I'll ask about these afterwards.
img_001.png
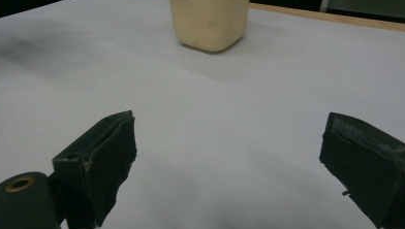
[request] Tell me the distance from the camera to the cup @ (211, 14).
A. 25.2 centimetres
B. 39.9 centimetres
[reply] A
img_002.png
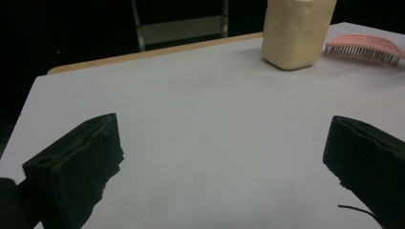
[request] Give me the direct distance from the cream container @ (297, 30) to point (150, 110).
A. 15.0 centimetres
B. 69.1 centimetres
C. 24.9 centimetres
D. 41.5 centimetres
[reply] C
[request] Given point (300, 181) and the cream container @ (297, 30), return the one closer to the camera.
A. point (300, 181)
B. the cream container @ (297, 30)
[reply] A
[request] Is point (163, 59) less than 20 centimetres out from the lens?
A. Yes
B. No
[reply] B
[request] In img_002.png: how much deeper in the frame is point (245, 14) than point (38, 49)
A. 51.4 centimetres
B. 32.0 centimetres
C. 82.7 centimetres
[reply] C
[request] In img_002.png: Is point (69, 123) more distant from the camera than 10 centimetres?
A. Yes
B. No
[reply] A
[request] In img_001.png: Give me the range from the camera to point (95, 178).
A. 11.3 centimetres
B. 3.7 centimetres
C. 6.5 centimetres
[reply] C
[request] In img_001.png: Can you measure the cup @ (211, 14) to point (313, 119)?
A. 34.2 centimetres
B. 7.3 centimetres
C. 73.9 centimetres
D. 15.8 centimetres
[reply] D
